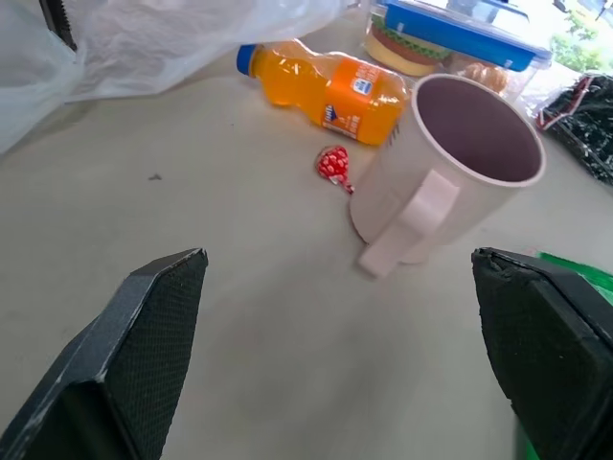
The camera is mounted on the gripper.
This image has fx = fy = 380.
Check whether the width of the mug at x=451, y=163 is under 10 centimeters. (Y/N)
Y
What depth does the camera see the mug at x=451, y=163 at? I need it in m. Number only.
0.180
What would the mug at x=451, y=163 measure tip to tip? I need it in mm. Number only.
118
